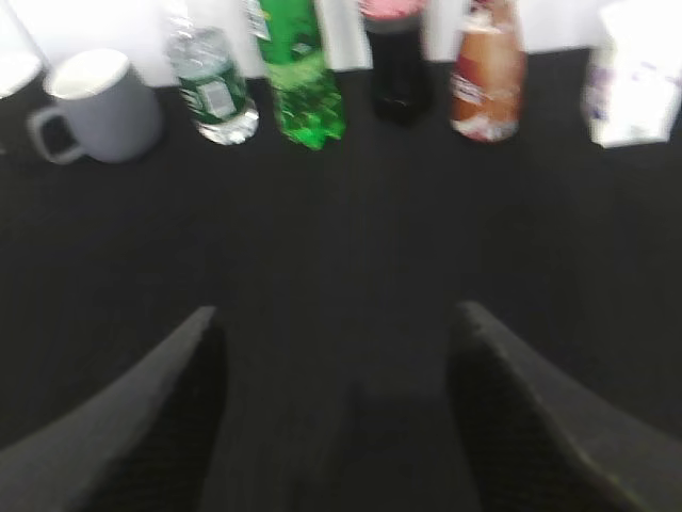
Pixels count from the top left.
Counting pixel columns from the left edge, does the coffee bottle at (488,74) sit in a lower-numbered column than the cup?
no
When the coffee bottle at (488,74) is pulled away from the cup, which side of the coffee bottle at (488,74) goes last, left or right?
left
